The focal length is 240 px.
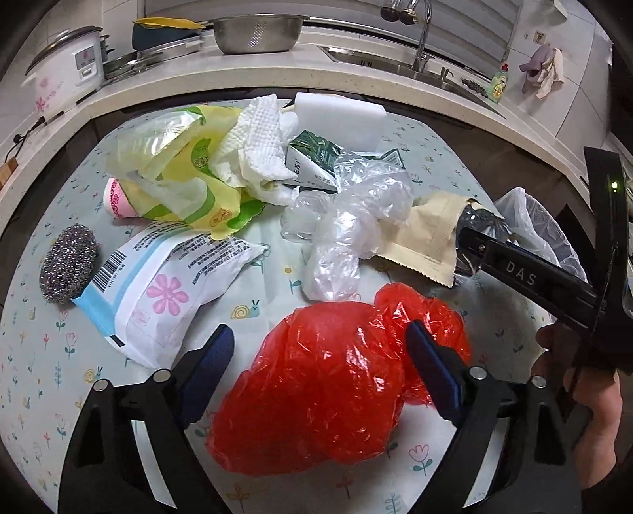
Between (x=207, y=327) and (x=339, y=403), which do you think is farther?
(x=207, y=327)

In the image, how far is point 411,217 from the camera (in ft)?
0.547

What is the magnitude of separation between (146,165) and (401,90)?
0.478 m

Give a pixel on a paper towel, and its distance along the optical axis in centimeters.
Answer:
(257,146), 16.2 centimeters

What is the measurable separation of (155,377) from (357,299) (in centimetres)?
13.6

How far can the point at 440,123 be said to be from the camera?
451 millimetres

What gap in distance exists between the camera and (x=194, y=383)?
0.071 meters

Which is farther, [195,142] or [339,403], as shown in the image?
[195,142]

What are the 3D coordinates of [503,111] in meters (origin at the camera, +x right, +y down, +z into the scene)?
(0.746, -0.584, 0.628)

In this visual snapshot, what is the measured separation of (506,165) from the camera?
1.807 feet

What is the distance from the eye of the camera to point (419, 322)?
0.104 metres

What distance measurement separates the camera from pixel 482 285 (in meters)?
0.190

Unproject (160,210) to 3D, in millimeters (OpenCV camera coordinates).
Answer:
(-102, -30, 132)

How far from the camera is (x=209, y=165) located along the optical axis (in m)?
0.170

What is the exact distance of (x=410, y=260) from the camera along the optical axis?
16.5 cm

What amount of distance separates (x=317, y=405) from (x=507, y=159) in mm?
814

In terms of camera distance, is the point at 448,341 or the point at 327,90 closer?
the point at 448,341

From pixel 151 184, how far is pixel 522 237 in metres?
0.369

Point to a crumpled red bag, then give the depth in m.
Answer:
(336, 384), 0.082 m
